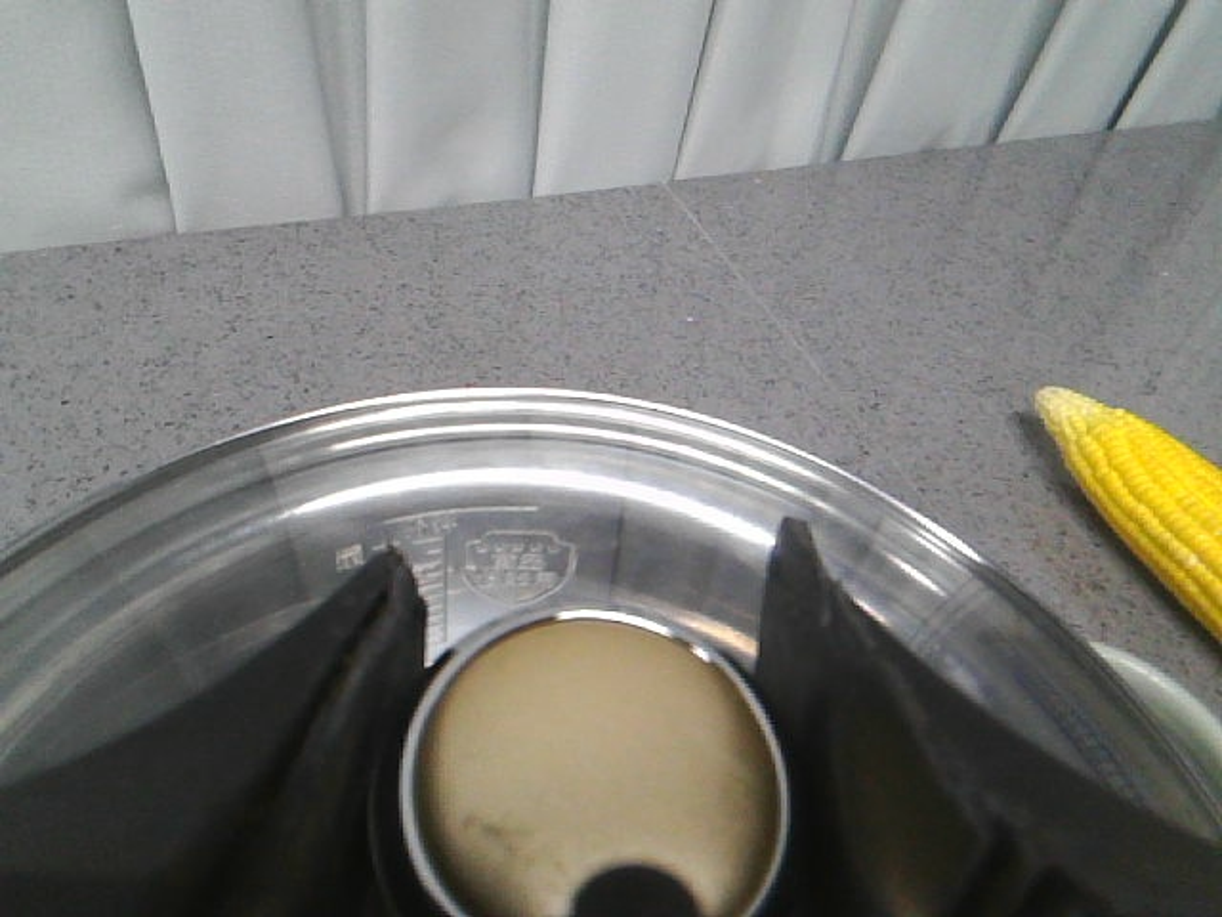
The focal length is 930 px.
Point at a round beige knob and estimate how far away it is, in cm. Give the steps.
Pixel: (596, 767)
Opposite edges: (401, 762), (783, 762)
Span in the image = 783 - 401 = 382 px
Actual span ~ 3.9 cm
Distance from the camera = focal length * actual span / span in the image = 930 * 3.9 / 382 = 9.5 cm
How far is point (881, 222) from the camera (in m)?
0.583
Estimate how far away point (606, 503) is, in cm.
22.1
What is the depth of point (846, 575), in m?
0.203
